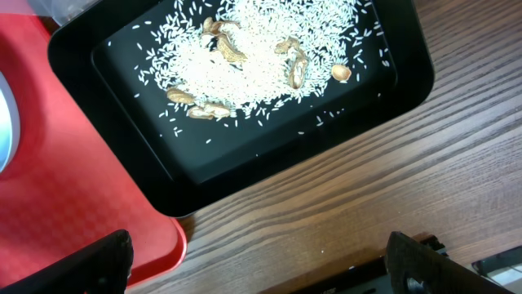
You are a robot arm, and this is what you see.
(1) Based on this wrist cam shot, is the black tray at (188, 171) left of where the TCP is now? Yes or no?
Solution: Yes.
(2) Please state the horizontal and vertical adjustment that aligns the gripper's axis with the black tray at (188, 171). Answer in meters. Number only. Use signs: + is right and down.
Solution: -0.076, 0.070
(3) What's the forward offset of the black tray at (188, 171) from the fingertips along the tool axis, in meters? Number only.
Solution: 0.171
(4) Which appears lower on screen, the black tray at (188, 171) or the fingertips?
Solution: The fingertips.
